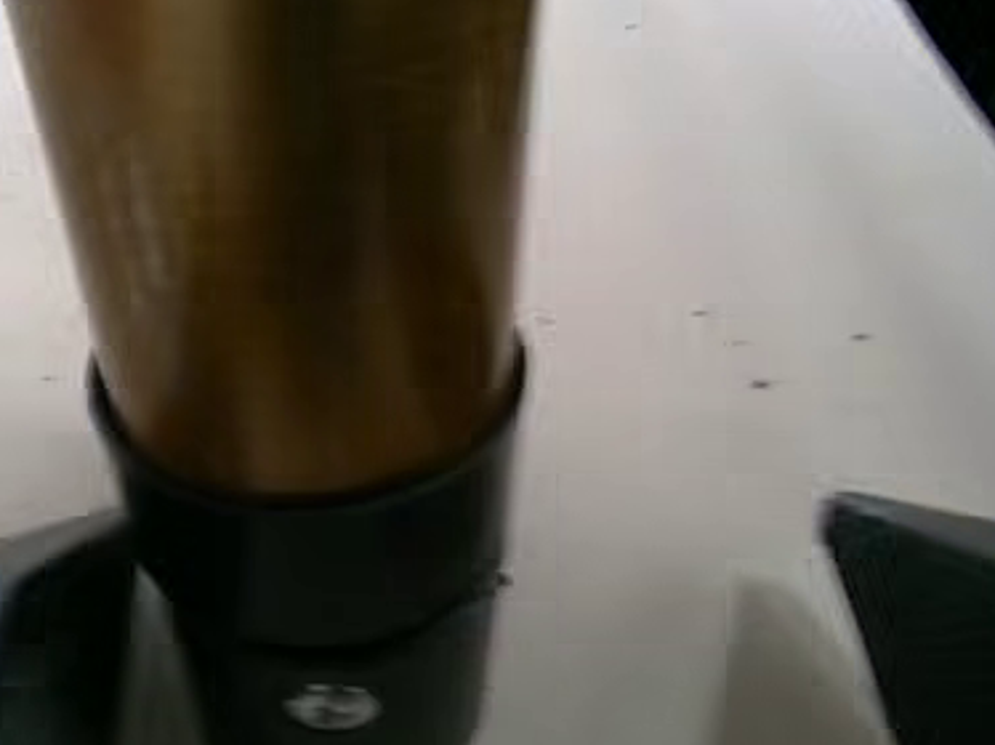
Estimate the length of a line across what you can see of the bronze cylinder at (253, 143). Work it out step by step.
Real size ≈ 2.9 cm
Edges: (46, 143), (520, 143)
Size in pixels = 520 - 46 = 474 px
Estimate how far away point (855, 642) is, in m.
0.108
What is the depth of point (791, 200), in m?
0.171
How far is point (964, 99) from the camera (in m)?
0.194
